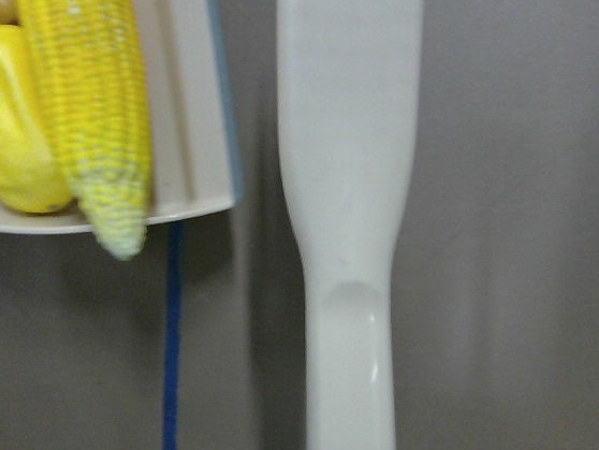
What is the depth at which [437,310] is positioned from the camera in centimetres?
28.5

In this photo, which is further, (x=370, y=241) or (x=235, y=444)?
(x=235, y=444)

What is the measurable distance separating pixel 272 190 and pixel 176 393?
0.142 m

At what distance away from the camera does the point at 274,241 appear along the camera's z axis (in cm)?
30.1

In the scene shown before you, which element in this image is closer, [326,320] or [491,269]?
[326,320]

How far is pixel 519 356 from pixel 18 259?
0.320 m

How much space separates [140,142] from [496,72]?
0.640 feet

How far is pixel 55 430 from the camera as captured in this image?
1.080 feet

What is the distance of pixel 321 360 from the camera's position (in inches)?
5.63

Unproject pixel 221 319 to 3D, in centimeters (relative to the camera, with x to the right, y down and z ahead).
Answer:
(-4.8, 5.9, 30.8)

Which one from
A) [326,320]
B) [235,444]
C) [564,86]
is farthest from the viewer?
[235,444]

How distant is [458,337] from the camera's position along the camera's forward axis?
0.283m

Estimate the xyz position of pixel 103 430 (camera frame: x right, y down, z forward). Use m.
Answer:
(-0.128, 0.134, 0.323)

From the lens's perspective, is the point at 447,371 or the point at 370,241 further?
the point at 447,371

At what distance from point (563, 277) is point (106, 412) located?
291 millimetres

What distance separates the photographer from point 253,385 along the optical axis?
0.999ft

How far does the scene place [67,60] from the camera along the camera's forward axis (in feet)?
0.755

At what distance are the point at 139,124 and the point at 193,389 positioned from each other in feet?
0.550

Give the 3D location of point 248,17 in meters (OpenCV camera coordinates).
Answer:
(-0.031, -0.125, 0.301)

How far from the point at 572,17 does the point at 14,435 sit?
43.2 centimetres

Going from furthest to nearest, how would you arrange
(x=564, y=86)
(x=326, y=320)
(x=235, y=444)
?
1. (x=235, y=444)
2. (x=564, y=86)
3. (x=326, y=320)

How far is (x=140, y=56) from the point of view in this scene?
247 mm

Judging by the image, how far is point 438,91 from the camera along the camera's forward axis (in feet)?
0.928
